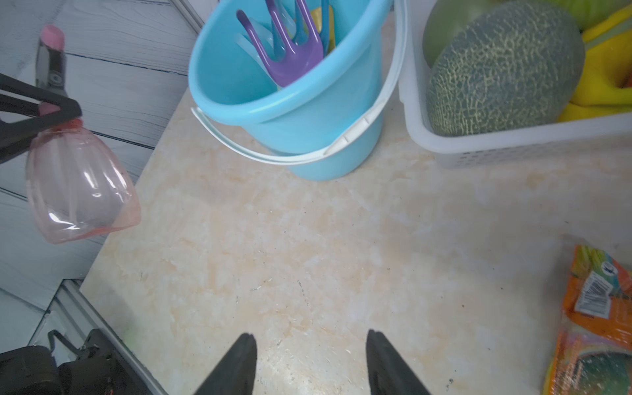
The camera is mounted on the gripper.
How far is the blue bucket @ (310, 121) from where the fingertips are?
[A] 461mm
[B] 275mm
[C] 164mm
C
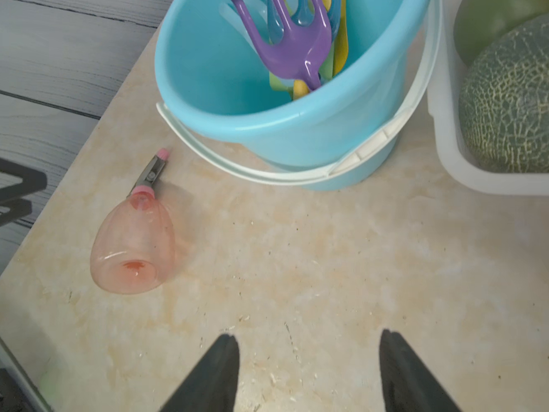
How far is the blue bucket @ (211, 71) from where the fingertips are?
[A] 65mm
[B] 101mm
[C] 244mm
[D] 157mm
C
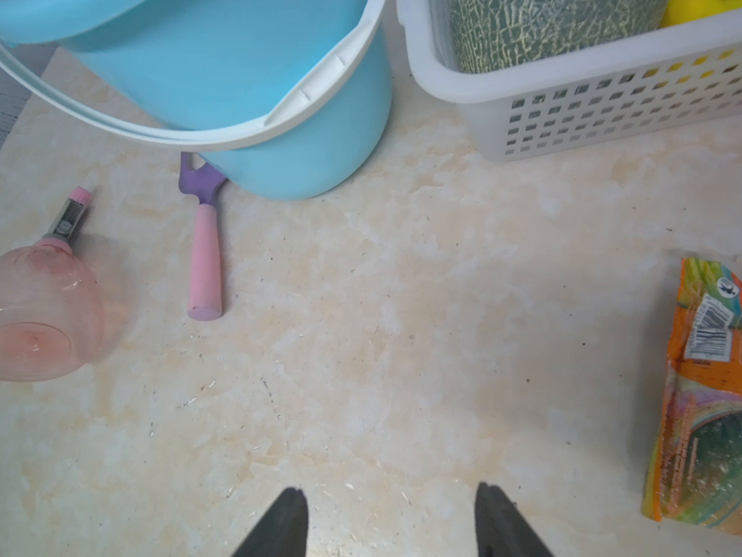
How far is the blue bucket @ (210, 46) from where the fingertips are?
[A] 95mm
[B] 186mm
B
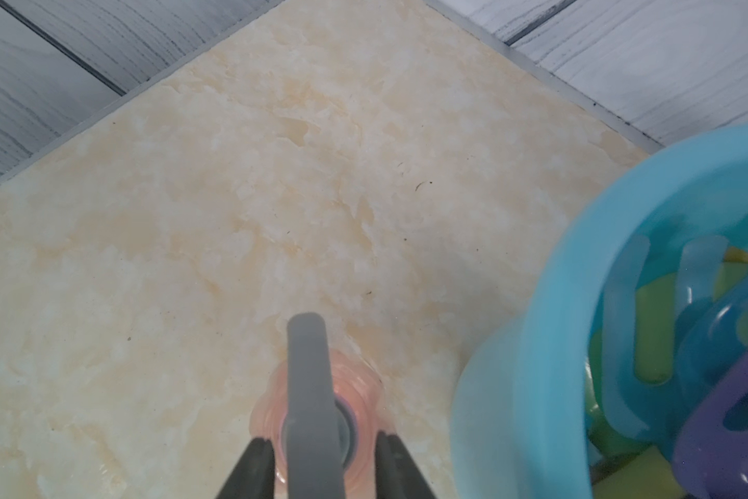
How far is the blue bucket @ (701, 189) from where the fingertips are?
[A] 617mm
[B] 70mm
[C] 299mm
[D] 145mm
D
